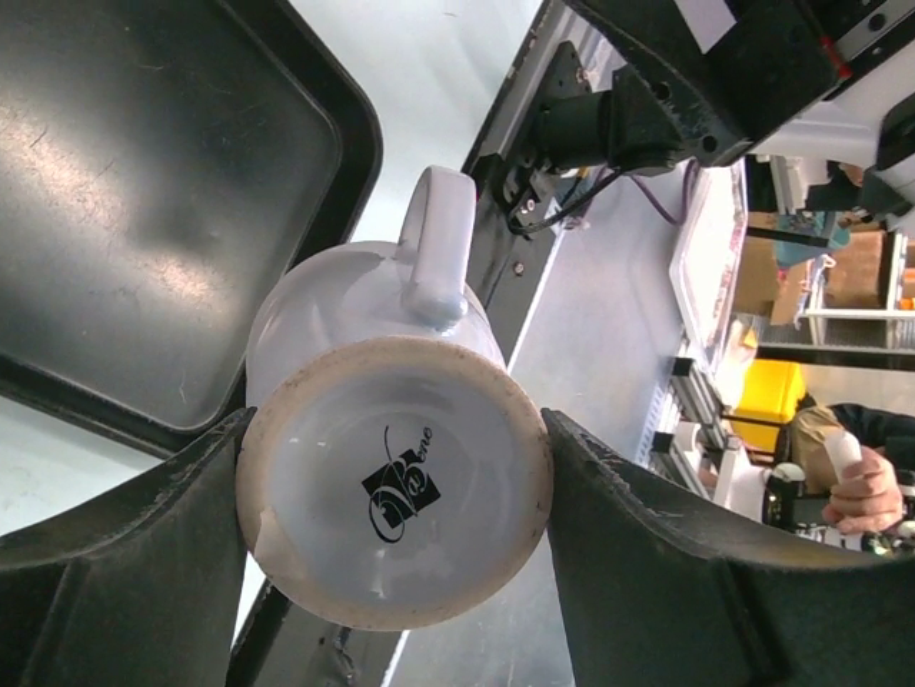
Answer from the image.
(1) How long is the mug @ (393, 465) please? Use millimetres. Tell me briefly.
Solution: around 96 mm
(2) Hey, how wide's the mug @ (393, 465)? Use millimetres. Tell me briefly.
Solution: Something like 54 mm.
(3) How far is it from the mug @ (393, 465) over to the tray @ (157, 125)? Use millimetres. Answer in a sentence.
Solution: They're about 249 mm apart.
